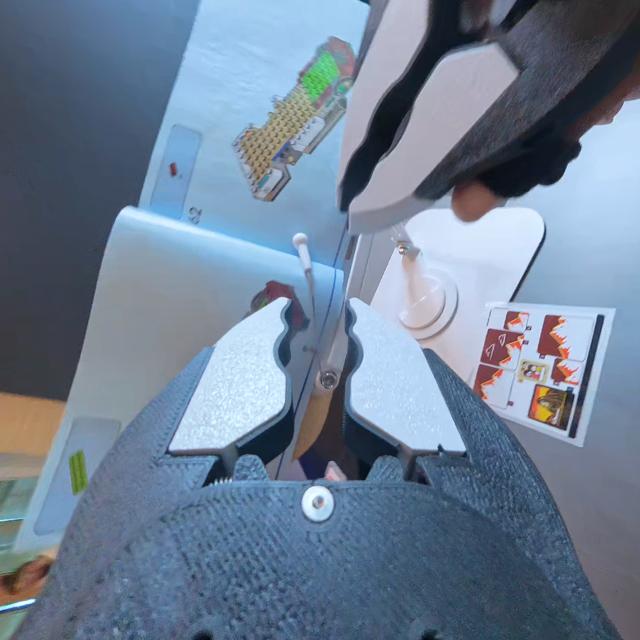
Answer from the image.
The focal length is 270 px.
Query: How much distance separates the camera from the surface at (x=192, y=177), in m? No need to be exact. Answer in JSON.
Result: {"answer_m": 0.16}
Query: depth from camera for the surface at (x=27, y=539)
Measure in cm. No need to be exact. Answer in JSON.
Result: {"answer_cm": 14}
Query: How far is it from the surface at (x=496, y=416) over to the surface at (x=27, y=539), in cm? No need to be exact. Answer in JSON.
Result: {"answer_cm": 23}
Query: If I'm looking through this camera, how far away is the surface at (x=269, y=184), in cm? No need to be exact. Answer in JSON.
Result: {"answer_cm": 17}
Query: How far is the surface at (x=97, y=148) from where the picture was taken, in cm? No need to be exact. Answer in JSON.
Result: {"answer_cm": 15}
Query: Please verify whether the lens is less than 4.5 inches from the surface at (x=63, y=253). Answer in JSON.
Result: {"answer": false}
